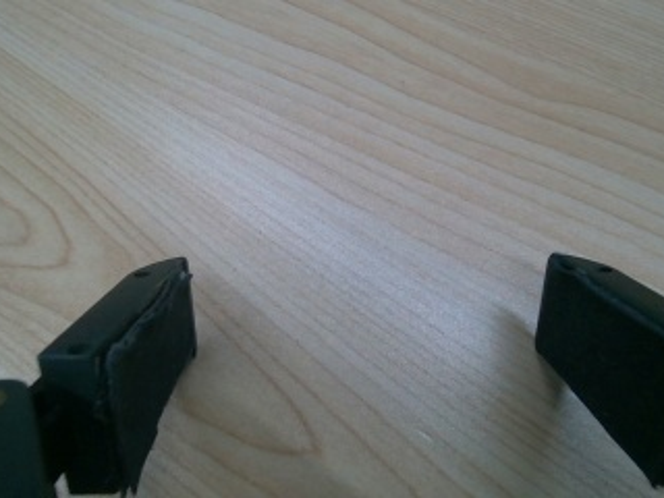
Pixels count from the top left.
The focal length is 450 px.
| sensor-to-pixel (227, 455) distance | 0.09 metres. |
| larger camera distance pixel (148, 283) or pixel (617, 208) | Pixel (617, 208). |
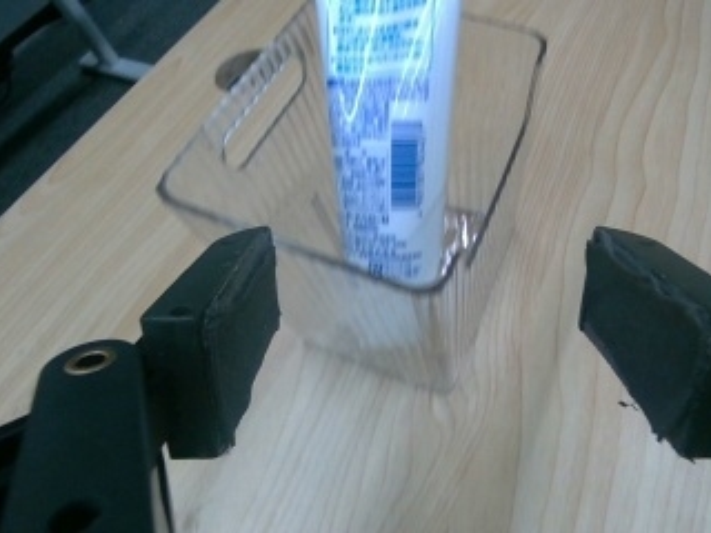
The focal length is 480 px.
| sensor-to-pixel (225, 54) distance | 0.39 metres. |
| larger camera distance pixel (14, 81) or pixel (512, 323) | Pixel (14, 81). |
